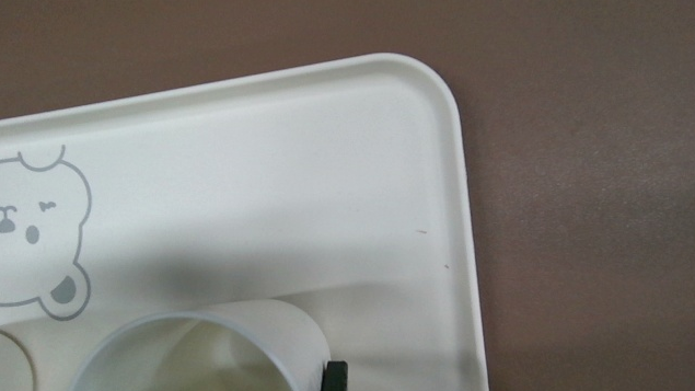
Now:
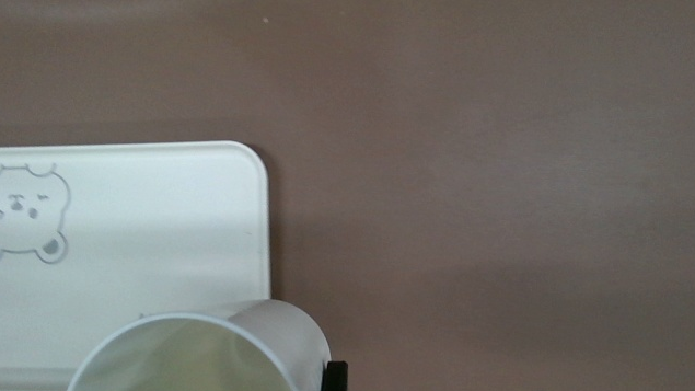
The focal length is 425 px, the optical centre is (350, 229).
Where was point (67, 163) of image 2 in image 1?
[84, 142]
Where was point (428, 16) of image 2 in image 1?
out of view
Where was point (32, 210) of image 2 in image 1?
[31, 230]
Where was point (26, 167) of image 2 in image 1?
[19, 157]
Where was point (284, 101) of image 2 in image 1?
out of view
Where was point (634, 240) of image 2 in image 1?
out of view
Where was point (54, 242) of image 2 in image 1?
[68, 282]
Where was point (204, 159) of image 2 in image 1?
[324, 102]
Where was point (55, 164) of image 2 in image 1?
[64, 147]
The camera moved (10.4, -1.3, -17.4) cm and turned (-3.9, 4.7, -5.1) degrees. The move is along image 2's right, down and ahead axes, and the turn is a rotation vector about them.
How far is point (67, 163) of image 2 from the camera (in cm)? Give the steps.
Match in image 1: (84, 142)
Lens distortion: small
With the camera's turn undone = (84, 142) rotated by (3.9, -4.7, 5.1) degrees = (38, 78)
Disparity in y = 78 - 163 = -85 px
Pixels from centre = 78 - 229 = -151 px
Depth = (focal length · move down - pixels from centre · move ahead) / disparity = (425 · (-1.3) - (-151) · (-17.4)) / (-85) = (-552.5 - 2627.4) / (-85) = -3179.9 / (-85) = 37.4 cm
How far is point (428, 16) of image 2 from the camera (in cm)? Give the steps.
Match in image 1: out of view, so can't triangulate
Depth ≈ 34.2 cm
